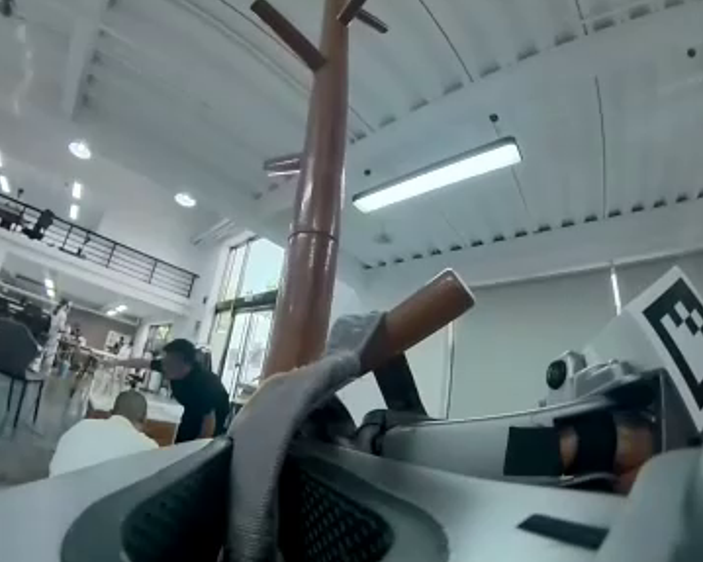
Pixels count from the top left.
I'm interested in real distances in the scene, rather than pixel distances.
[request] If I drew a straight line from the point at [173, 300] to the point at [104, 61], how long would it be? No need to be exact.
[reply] About 3.7 m.
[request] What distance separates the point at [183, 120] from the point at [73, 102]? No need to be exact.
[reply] About 0.9 m.
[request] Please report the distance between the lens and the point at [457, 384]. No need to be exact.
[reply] About 3.4 m.
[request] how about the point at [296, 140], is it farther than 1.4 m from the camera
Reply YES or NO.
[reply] YES.
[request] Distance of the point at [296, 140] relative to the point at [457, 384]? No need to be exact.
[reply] About 3.0 m.
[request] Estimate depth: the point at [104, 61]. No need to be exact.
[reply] About 1.3 m.
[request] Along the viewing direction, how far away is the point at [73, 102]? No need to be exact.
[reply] About 1.3 m.
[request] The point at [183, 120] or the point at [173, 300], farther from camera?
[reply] The point at [173, 300].
